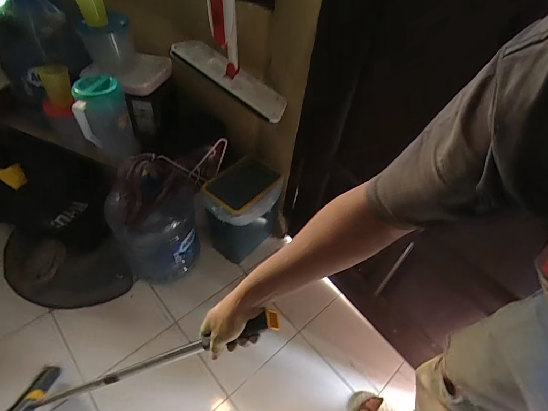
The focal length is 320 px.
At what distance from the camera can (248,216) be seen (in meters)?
1.040

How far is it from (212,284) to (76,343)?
0.457 meters

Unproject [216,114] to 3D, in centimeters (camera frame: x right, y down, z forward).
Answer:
(-17.7, -27.9, 99.6)

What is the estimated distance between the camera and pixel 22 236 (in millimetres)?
1130

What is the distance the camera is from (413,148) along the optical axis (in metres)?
0.313

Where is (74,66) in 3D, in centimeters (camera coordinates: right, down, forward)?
(-69.6, -48.5, 113.0)

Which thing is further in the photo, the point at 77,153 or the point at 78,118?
the point at 77,153

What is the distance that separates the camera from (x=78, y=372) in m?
0.995

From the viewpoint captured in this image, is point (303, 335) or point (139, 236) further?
point (303, 335)

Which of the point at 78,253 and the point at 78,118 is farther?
the point at 78,253

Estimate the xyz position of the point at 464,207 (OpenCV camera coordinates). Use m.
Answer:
(0.172, 0.002, 0.292)

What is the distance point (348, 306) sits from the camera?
1146 millimetres

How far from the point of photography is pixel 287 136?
3.640 ft

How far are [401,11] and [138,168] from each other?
2.474 ft

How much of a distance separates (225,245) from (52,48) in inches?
37.04

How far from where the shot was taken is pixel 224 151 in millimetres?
1089

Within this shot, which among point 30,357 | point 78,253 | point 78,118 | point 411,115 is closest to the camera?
point 411,115

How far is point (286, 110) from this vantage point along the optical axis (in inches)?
38.95

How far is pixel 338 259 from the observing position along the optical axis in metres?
0.406

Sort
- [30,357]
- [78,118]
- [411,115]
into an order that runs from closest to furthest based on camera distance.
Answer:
[411,115] < [78,118] < [30,357]

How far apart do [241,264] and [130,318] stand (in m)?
0.418

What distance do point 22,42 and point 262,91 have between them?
0.706 metres

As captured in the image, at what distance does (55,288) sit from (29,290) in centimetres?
8.7
